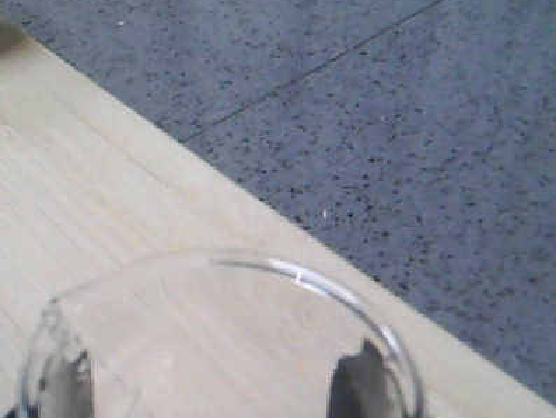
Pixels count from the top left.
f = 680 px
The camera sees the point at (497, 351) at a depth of 185 mm.
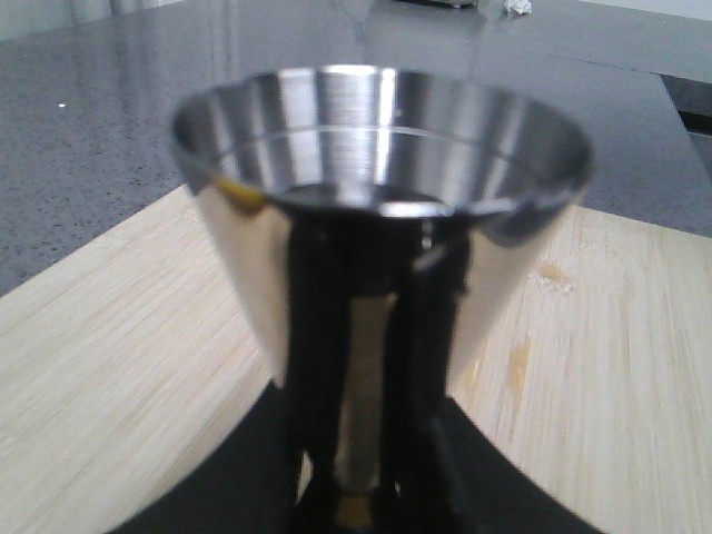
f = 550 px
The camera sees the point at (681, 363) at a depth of 208 mm.
